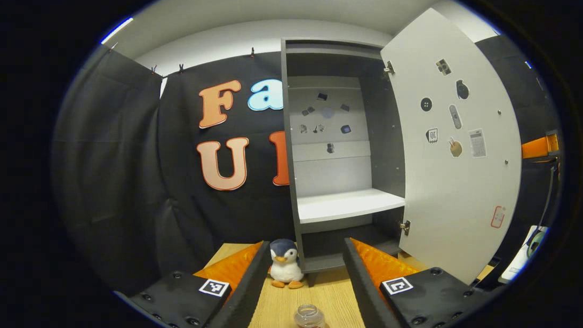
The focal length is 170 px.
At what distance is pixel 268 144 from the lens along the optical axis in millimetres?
971

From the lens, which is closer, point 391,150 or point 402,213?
point 402,213

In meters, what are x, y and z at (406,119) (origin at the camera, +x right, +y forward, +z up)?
(0.372, 0.446, 0.166)

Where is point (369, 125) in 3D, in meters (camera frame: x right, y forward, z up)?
(0.375, 0.748, 0.214)

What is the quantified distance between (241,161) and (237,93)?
51.8 cm

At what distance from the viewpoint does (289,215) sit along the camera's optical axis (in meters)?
0.96

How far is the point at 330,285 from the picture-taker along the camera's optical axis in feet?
1.60

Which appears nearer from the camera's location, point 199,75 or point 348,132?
point 348,132

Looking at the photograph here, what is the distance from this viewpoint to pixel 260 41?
3.448ft

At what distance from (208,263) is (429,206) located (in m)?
1.00

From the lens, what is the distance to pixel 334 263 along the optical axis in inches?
18.31

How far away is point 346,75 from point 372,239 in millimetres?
887

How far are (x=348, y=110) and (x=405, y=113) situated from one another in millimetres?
374

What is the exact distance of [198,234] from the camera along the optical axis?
96.1 centimetres

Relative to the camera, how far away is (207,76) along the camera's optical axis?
993 mm

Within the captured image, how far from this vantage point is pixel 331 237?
26.14 inches

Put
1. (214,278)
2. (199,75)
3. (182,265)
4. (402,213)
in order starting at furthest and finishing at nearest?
1. (199,75)
2. (182,265)
3. (402,213)
4. (214,278)
